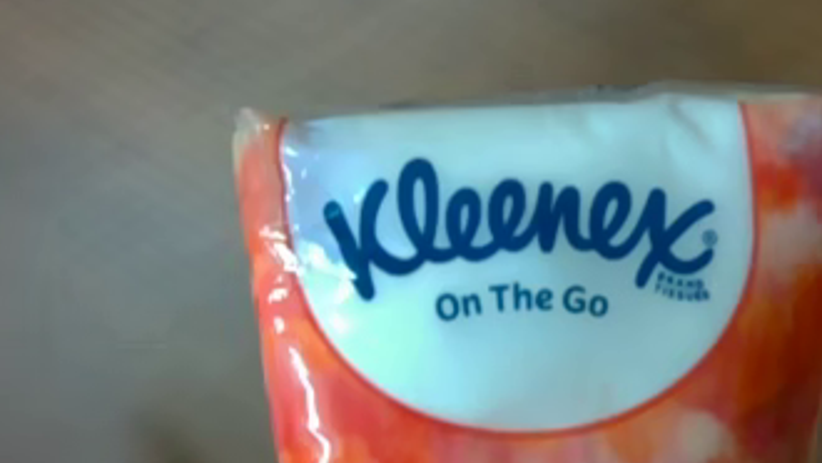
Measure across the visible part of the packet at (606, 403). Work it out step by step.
Physical size ≈ 4.6 cm
Opposite edges: (272, 403), (820, 403)
Size in the image = 820 − 272 = 548 px
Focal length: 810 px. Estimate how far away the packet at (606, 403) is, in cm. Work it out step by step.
Depth = focal length × physical size ÷ size in the image = 810 × 4.6 ÷ 548 = 6.8 cm
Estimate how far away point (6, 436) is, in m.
0.15
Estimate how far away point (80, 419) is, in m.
0.14
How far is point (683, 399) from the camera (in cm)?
6.4
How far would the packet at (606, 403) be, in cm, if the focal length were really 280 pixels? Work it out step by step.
Depth = focal length × physical size ÷ size in the image = 280 × 4.6 ÷ 548 = 2.4 cm
